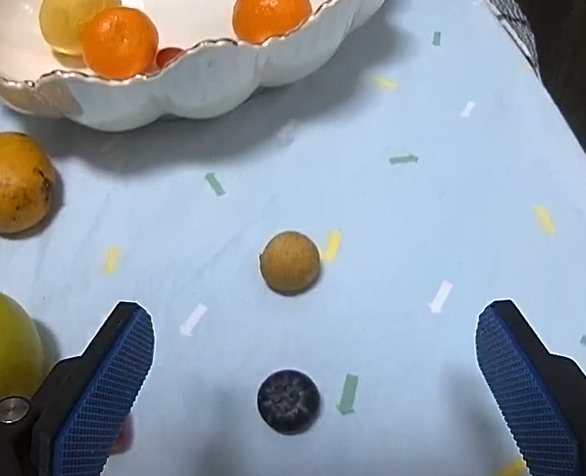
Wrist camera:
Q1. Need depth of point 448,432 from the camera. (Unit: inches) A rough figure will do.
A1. 6 in

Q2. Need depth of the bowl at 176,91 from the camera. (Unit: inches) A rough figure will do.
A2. 8 in

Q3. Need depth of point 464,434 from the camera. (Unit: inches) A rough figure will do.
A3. 6 in

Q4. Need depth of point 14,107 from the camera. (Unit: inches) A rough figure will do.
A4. 9 in

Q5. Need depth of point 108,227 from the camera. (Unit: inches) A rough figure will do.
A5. 9 in

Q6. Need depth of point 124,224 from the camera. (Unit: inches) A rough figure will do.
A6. 9 in

